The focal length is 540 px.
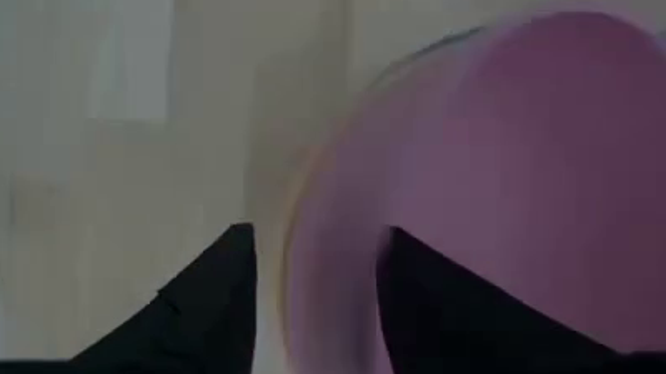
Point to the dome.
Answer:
(540, 168)

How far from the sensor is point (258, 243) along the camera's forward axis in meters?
0.262

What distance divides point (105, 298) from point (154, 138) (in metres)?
0.089

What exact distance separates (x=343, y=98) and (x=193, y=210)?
9.1 cm

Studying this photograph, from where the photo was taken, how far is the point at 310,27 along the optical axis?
0.248m

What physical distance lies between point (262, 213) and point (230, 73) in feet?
0.227

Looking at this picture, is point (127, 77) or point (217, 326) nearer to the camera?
point (217, 326)

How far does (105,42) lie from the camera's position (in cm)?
26.0

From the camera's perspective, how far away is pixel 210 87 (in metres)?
0.256

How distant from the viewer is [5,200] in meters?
0.274

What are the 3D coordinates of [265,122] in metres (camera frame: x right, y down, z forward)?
(-0.033, -0.031, 0.255)

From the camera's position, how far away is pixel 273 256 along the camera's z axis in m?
0.262

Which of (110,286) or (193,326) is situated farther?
(110,286)

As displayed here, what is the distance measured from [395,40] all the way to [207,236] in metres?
0.129

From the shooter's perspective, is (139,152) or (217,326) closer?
(217,326)

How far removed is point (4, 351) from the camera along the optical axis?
28.3 cm

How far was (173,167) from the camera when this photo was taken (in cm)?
26.2

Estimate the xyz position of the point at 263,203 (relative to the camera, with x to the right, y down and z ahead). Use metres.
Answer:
(-0.034, 0.008, 0.259)
